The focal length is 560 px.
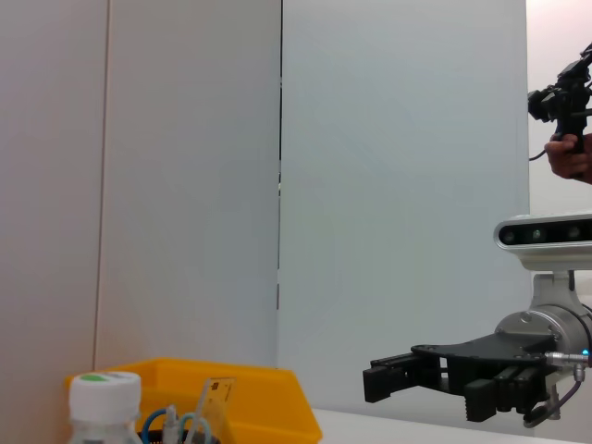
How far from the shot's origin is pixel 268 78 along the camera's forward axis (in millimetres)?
967

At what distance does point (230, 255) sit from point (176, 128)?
0.691 feet

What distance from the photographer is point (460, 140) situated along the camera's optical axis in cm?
87.0

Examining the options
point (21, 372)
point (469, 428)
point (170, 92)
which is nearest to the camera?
point (21, 372)

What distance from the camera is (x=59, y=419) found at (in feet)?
1.836

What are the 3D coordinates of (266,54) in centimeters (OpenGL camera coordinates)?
(-4.1, 28.7, -96.3)

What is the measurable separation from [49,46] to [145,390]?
1.141 ft

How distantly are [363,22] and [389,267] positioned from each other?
0.413m

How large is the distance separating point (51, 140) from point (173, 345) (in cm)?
29.7

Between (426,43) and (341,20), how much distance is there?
0.154m

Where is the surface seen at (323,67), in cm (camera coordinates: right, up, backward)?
(5.6, 26.5, -96.9)

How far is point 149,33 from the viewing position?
2.295ft

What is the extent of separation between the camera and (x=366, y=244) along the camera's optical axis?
2.991ft

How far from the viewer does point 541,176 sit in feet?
8.150

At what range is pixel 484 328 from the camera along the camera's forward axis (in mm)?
833

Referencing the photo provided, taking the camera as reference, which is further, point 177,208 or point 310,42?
point 310,42

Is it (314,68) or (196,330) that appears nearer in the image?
(196,330)

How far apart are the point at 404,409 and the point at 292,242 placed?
1.042 ft

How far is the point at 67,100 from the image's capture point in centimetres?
58.1

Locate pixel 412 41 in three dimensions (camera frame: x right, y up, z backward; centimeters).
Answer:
(19.5, 29.3, -91.5)

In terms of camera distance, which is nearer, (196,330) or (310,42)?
(196,330)

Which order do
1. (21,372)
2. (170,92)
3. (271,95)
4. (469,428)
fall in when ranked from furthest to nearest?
(271,95)
(469,428)
(170,92)
(21,372)

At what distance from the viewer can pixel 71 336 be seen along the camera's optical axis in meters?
0.575
